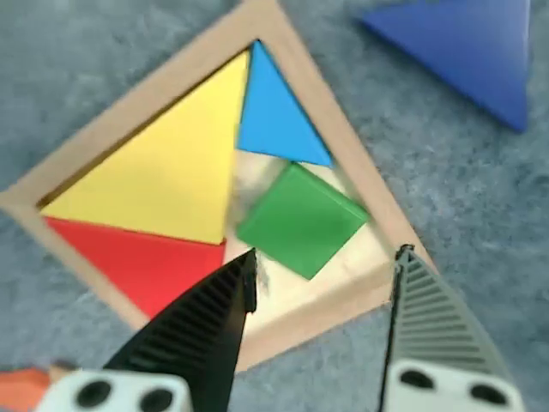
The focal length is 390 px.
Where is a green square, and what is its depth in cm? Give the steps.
Pixel: (302, 221)
Edge pixels: (263, 195), (337, 250)
Apparent size = sqrt((337 - 263)^2 + (250 - 195)^2) = 92 px
True size ≈ 3.5 cm
Distance from the camera = focal length * true size / apparent size = 390 * 3.5 / 92 = 14.8 cm
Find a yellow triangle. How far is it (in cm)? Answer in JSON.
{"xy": [165, 184], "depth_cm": 13.6}
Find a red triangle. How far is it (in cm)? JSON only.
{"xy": [153, 268], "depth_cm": 15.3}
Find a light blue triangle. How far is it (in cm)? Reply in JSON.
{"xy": [277, 129], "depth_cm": 12.8}
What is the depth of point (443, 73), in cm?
11.9
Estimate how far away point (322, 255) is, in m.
0.146
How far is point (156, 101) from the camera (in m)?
0.126
